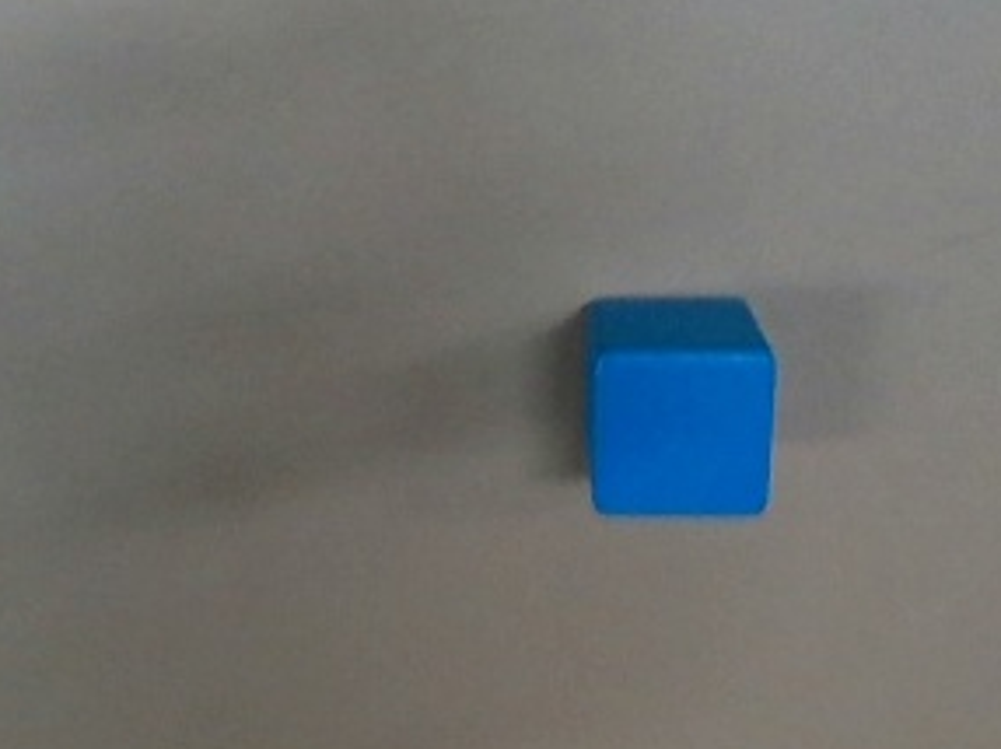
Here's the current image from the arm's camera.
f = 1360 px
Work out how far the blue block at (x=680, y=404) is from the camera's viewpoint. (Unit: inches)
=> 14.6 inches
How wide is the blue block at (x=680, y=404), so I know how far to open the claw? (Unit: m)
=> 0.052 metres
